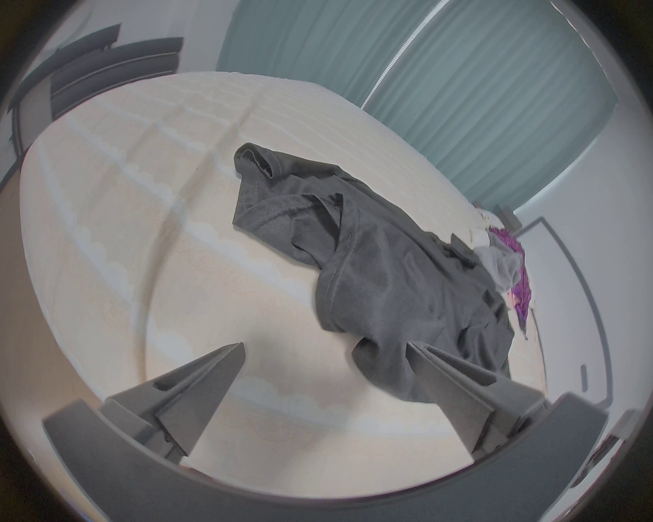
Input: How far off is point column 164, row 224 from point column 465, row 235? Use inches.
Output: 26.3 inches.
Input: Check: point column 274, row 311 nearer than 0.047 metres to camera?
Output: No.
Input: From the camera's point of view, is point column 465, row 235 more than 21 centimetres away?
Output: Yes.
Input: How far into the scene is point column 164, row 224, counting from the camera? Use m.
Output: 0.105 metres.
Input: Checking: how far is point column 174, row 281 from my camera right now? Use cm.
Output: 9.4 centimetres.
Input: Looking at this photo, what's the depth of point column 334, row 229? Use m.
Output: 0.165 metres.
